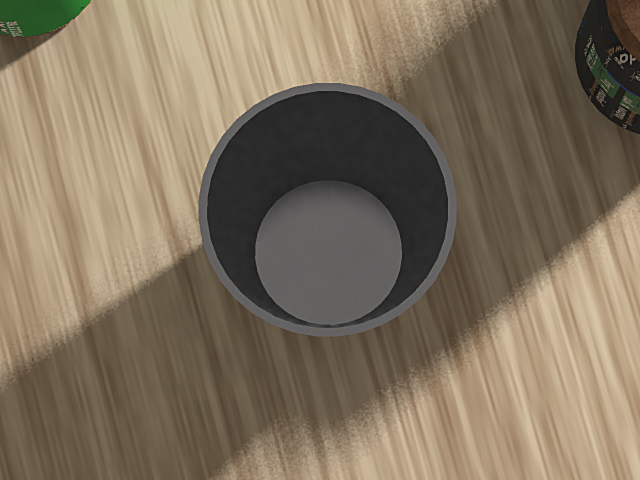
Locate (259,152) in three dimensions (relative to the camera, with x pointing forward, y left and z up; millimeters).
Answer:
(814, 22, 32)

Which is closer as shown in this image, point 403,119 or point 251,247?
point 403,119

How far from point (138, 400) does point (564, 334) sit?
0.547 ft

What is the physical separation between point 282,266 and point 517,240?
0.09 meters

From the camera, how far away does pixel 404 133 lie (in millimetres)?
793

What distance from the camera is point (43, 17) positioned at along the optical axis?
0.86 m

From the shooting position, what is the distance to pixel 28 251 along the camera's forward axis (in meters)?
0.87

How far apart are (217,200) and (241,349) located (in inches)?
3.57

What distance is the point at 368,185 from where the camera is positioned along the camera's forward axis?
0.86 m

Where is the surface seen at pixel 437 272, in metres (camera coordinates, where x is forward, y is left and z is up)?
(0.772, -0.041, -0.011)

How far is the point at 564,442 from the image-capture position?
0.86 m

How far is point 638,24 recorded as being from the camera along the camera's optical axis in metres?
0.78

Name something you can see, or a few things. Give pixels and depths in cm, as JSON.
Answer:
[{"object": "cup", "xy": [327, 209], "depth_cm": 86.8}]

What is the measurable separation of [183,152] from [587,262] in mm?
164

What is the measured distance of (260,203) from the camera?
0.85 metres

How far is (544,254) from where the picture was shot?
869 millimetres

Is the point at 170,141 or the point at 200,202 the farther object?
the point at 170,141

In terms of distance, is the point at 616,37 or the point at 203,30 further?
the point at 203,30
